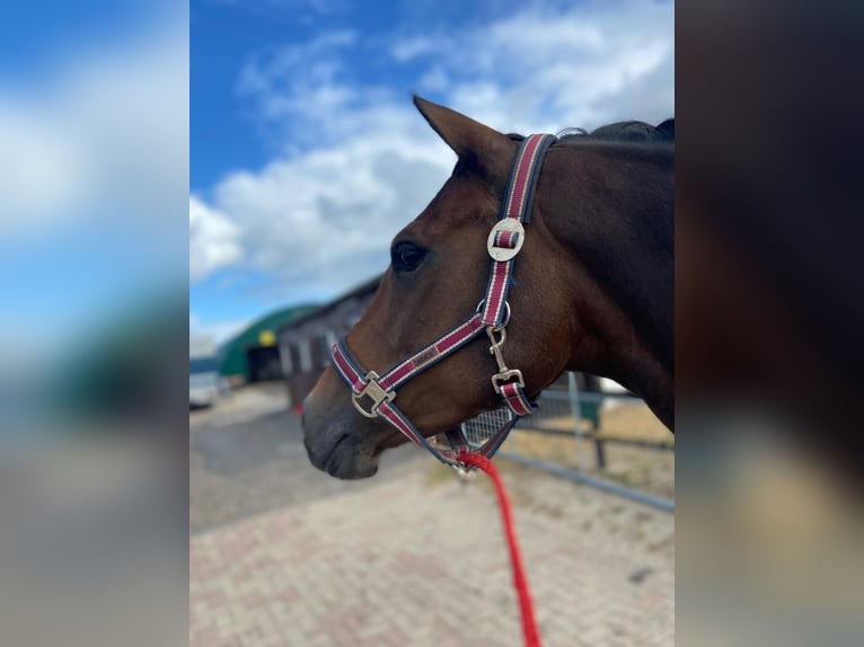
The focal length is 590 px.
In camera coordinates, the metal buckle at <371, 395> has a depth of 1.167 m.
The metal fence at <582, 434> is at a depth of 4.044 m.
